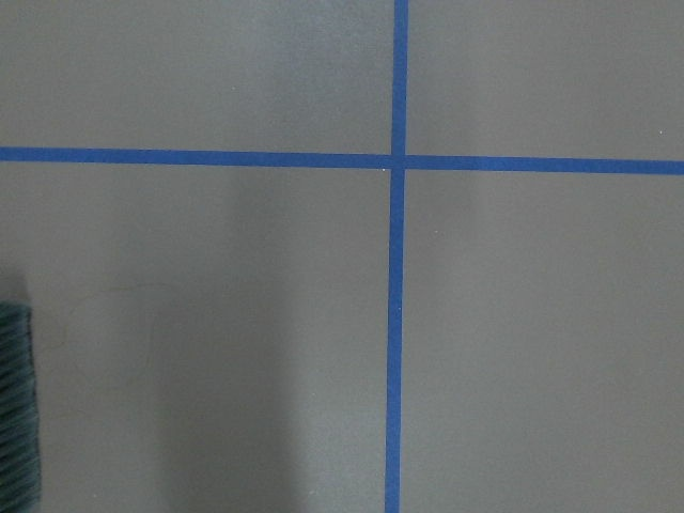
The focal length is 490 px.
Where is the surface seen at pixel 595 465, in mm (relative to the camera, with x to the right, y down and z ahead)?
(176, 147, 344)

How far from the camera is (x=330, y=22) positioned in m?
0.344

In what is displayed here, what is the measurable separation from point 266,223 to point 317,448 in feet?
0.523

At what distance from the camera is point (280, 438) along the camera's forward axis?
34.1cm

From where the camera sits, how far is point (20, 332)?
330 millimetres

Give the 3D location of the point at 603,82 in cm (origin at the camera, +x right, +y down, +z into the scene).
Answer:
(18.3, -12.1, 34.7)

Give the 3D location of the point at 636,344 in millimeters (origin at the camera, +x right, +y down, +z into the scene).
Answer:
(205, 63, 346)

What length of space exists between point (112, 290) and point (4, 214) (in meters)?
0.091

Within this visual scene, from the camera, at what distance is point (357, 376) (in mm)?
343

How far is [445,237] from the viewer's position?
1.130 ft

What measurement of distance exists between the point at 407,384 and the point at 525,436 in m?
0.090

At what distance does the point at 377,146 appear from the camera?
0.344 meters

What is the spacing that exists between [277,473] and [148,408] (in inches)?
3.93

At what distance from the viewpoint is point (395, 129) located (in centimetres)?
34.4

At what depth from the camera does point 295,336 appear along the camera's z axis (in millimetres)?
342

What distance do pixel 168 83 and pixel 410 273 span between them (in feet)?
0.700

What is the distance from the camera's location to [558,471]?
0.344m

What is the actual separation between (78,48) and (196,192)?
129mm
